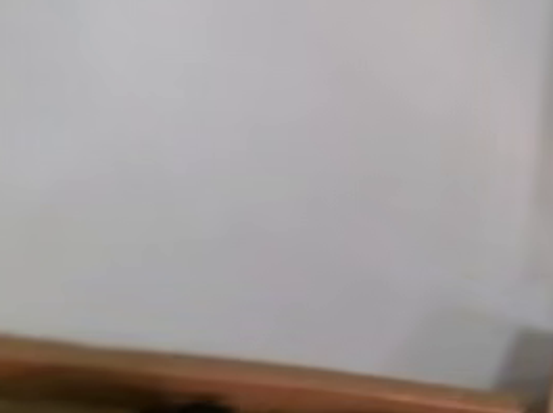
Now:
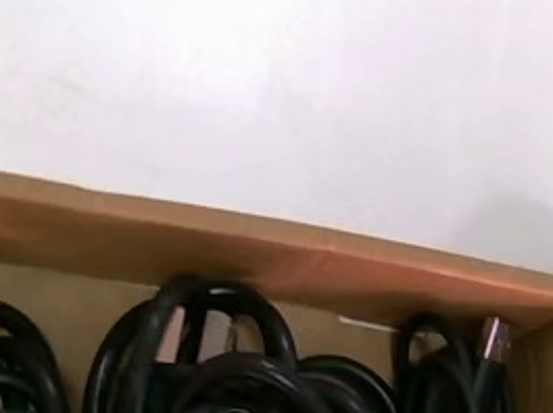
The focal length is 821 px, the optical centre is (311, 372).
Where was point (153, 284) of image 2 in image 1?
[137, 409]
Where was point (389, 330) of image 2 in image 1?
out of view
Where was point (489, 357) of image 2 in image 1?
out of view
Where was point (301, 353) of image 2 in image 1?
out of view
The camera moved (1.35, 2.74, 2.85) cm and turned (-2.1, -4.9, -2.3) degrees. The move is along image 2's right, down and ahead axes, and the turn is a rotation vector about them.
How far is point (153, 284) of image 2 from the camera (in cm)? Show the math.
In image 1: (137, 409)
Lens distortion: small
Without the rotation = (137, 409) rotated by (2.1, 4.9, 2.3) degrees = (209, 373)
Parallax in y = 373 - 284 = 89 px
Pixels from centre = 373 - 372 = 1 px
Depth = (focal length · move down - pixels from centre · move ahead) / parallax = (821 · 2.74 - 1 · 2.85) / 89 = (2249.54 - 2.85) / 89 = 2246.69 / 89 = 25.2 cm
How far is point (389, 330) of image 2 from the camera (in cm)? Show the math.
In image 1: out of view, so can't triangulate
Depth by eye ≈ 26.9 cm
